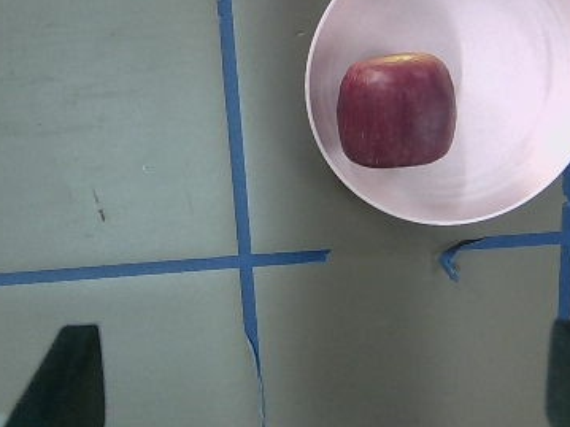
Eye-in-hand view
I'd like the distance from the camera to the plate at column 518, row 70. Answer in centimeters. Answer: I'd say 50.9 centimeters.
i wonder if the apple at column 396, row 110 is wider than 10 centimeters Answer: No.
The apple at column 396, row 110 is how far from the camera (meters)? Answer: The apple at column 396, row 110 sits about 0.444 meters away.
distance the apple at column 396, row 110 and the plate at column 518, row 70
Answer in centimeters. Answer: 11.9 centimeters or so.
